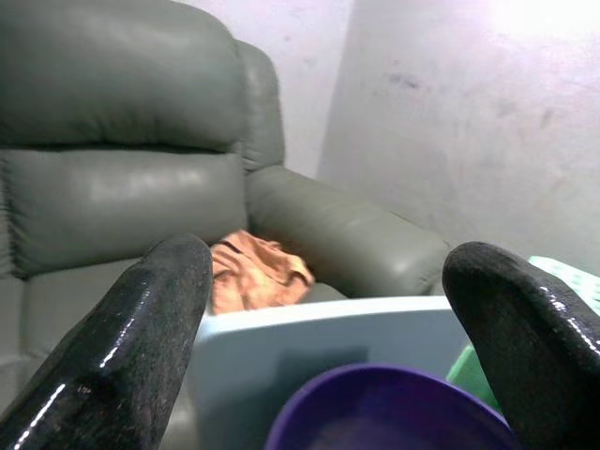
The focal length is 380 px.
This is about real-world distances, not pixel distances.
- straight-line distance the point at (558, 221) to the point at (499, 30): 536 mm.
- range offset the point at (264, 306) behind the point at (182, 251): 698 mm.
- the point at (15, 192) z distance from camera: 806 mm.
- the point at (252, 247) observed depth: 918 mm.
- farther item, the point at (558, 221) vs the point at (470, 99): The point at (470, 99).
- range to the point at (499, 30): 1025 mm.
